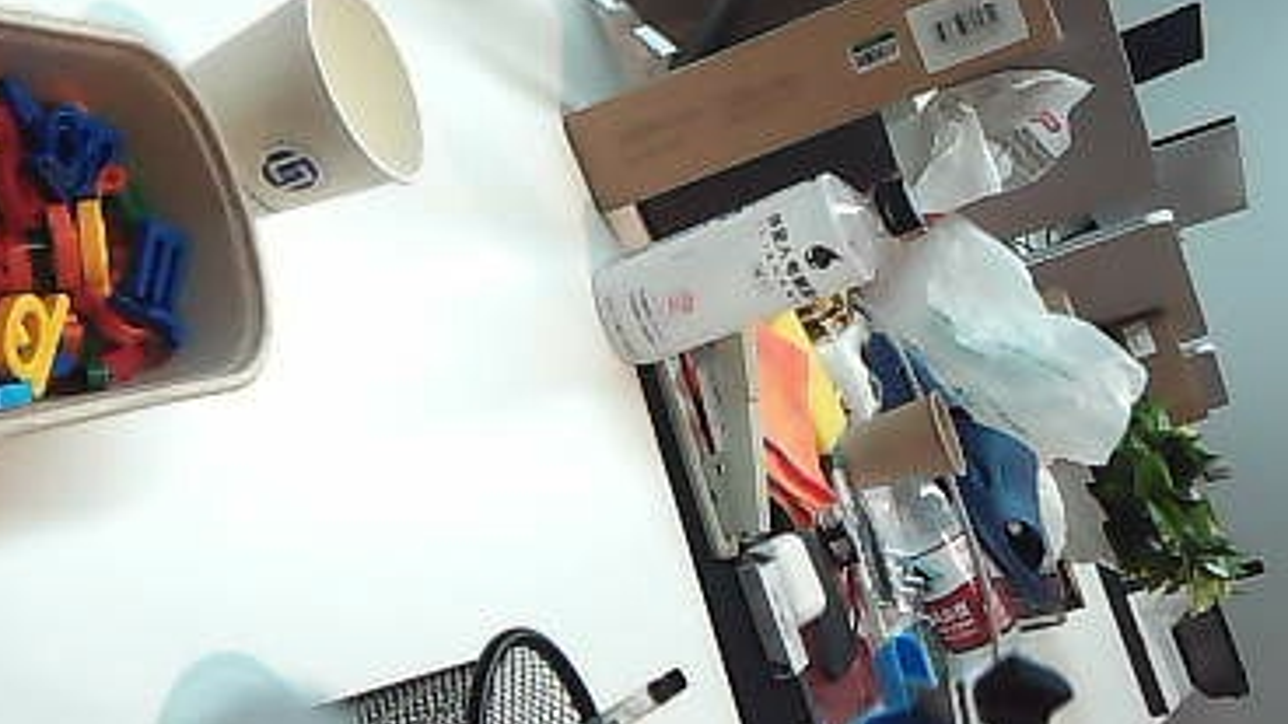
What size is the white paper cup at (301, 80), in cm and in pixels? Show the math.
Physical span ≈ 6.3 cm
Endpoints: (268, 14), (356, 189)
Apparent span = √((356 - 268)² + (189 - 14)²) = 196 px
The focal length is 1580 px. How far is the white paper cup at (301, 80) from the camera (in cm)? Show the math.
Depth = focal length × physical span / apparent span = 1580 × 6.3 / 196 = 50.8 cm
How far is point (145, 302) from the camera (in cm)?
47.5
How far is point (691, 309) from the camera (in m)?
0.909
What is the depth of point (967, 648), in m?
1.406
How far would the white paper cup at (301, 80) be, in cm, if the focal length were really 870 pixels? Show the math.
Depth = focal length × physical span / apparent span = 870 × 6.3 / 196 = 28.0 cm
